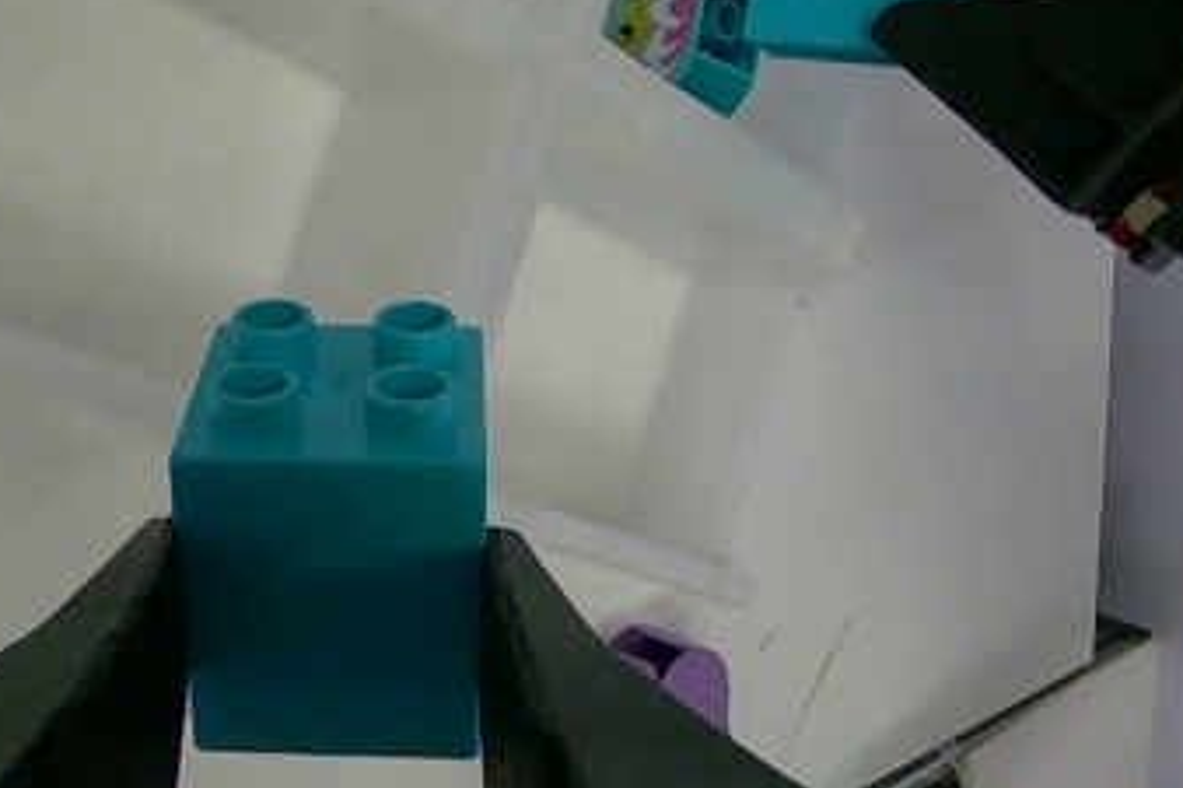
Moving sideways at a steady speed, the white tray at pixel 57,71 would exit the picture slowest by heading which way, right or left?
(A) right
(B) left
-> A
If the camera swivels sideways, in which direction, right or left, does the white tray at pixel 57,71 get centred before it is lost?
(A) right
(B) left
-> B
